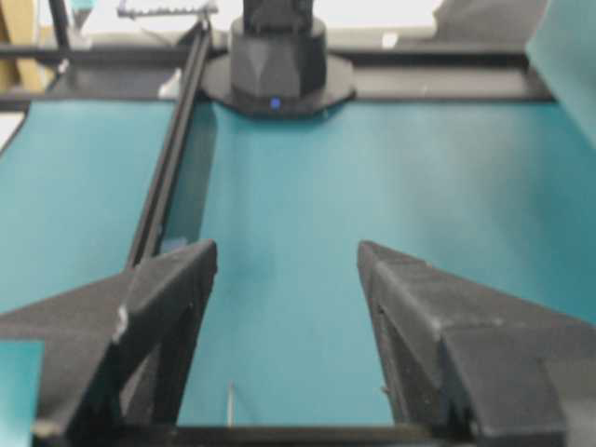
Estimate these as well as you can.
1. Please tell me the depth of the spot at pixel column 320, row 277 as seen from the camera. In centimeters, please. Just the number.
51
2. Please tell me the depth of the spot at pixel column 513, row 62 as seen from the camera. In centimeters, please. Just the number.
88
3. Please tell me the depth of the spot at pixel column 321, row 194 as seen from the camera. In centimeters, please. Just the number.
61
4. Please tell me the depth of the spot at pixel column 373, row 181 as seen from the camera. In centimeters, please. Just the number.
63
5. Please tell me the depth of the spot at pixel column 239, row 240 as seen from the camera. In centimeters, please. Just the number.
55
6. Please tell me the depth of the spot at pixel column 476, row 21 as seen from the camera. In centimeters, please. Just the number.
138
